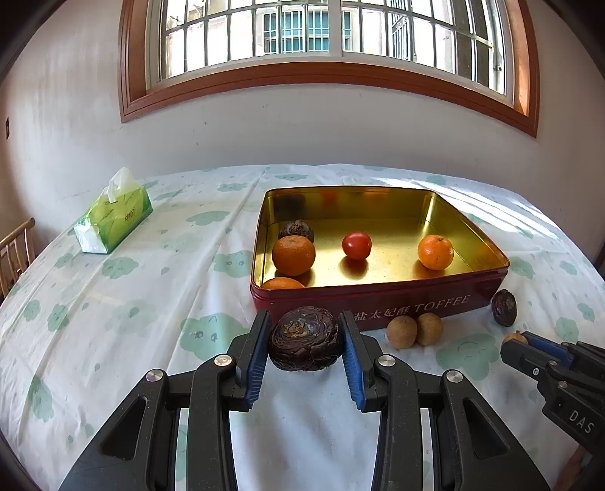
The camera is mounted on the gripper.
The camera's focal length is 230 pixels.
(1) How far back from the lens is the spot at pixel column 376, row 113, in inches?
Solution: 21.3 in
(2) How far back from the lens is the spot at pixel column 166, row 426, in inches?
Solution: 1.9 in
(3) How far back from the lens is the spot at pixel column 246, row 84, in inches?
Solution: 20.1 in
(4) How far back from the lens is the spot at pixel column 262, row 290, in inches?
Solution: 5.6 in
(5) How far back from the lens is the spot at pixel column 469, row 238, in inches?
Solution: 8.7 in
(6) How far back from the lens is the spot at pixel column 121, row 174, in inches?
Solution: 10.8 in
